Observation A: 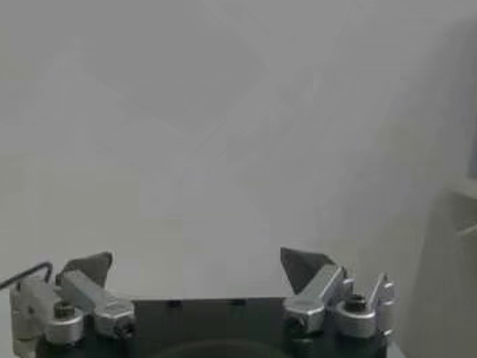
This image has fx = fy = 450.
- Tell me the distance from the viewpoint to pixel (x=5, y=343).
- about 0.493 metres
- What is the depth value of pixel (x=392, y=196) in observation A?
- about 0.623 metres
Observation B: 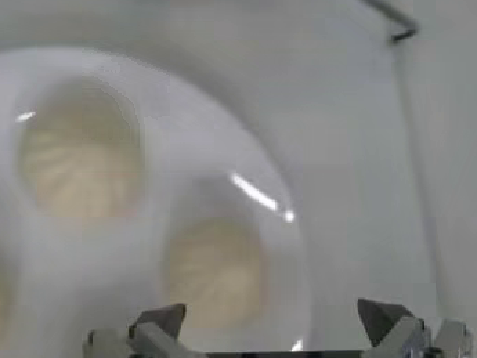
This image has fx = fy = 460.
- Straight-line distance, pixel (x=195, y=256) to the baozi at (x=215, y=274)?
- about 0.021 metres
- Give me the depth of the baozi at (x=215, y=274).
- about 0.354 metres
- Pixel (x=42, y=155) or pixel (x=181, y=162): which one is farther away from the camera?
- pixel (x=181, y=162)
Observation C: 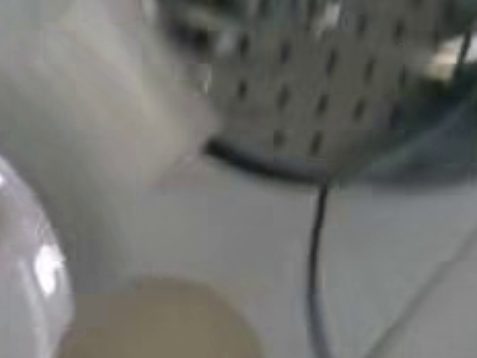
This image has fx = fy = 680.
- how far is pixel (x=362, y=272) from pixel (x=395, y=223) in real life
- about 0.050 metres
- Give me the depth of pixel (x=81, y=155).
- about 0.463 metres
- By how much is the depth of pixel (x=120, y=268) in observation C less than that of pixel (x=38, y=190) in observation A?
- 0.136 metres
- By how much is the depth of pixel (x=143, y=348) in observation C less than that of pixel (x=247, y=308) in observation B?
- 0.133 metres
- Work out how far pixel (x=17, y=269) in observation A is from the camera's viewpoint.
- about 0.640 metres
